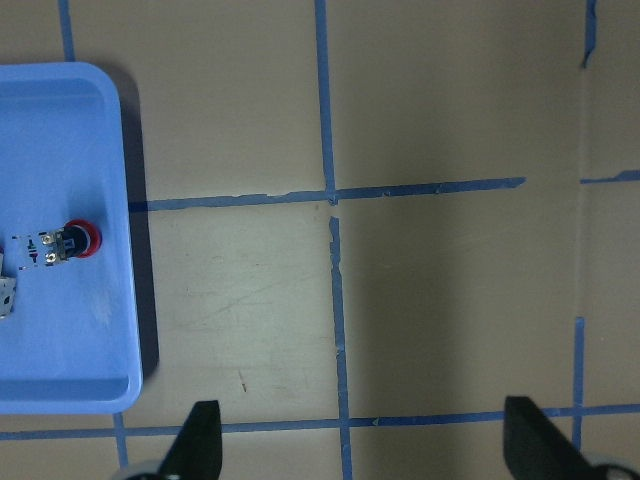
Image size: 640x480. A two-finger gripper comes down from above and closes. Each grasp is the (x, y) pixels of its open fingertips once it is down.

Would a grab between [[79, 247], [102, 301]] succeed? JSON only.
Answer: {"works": false, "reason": "finger_hits_object"}

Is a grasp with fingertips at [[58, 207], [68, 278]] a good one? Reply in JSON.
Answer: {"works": true}

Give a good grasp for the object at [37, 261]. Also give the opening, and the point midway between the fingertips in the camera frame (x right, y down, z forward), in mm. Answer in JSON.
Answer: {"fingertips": [[47, 216], [69, 272]], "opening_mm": 53, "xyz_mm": [-236, 2, 413]}

